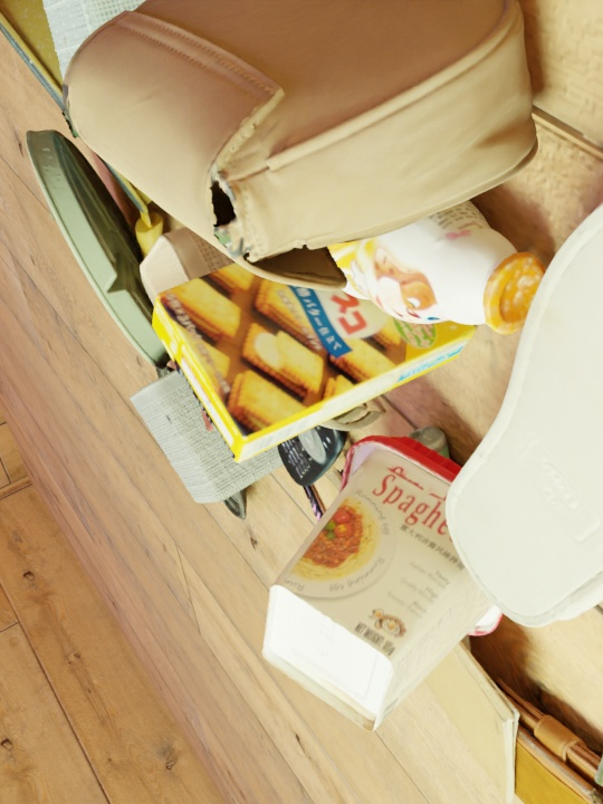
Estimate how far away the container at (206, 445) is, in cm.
88.1
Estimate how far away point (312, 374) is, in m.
0.496
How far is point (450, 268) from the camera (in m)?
0.431
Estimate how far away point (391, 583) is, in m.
0.507
